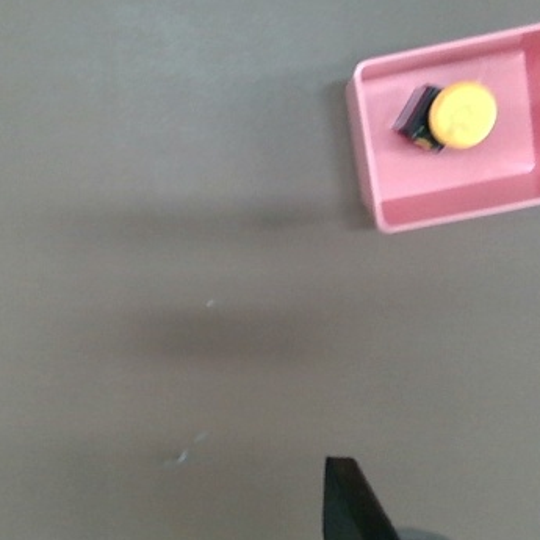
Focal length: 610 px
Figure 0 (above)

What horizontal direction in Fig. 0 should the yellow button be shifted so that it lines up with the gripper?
left
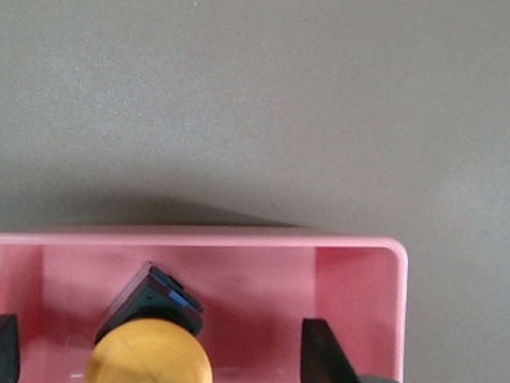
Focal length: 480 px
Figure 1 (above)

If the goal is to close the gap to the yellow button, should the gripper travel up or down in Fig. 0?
up
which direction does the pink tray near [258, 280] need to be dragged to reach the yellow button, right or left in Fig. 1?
left
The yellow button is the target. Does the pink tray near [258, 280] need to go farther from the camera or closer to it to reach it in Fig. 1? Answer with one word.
closer
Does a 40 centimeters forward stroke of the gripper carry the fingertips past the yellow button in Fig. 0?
Yes.
